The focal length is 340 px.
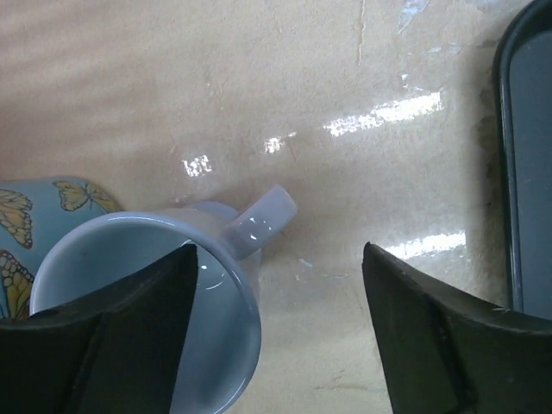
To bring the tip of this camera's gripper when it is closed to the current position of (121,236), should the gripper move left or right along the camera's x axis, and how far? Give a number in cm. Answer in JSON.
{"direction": "left", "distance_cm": 6.5}

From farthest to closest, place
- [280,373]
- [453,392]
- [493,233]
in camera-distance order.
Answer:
[280,373] > [493,233] > [453,392]

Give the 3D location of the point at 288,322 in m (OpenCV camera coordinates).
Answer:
(0.004, 0.071, 0.221)

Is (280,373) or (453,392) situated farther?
(280,373)

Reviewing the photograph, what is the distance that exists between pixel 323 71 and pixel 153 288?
0.495ft

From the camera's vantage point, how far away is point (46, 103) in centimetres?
20.5

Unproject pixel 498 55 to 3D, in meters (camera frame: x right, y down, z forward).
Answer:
(0.106, -0.077, 0.164)

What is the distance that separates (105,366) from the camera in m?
0.072

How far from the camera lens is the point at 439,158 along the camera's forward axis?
196 mm

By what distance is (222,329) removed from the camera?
15.6 cm

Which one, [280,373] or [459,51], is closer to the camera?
[459,51]

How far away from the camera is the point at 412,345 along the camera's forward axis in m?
0.093

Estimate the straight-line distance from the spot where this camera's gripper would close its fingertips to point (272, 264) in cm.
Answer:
6.7

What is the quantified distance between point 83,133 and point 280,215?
0.155 meters

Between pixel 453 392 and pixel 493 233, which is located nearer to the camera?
pixel 453 392

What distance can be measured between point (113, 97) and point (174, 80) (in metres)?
0.039

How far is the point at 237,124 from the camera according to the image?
0.656 ft

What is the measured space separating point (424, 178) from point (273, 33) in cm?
12.0

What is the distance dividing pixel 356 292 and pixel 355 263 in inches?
0.76

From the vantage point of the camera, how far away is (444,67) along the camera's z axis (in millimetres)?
187

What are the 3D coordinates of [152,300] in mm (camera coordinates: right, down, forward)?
(-38, 25, 97)

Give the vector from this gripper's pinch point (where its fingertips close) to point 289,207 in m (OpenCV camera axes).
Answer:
(0.004, -0.020, -0.022)

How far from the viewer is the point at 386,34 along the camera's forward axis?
0.609 ft

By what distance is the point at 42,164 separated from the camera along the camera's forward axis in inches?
8.34

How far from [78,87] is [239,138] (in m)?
0.102

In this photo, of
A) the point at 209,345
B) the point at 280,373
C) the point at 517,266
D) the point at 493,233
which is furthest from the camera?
the point at 280,373

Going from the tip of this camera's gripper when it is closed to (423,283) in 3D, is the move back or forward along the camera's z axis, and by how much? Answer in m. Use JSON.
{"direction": "back", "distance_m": 0.051}
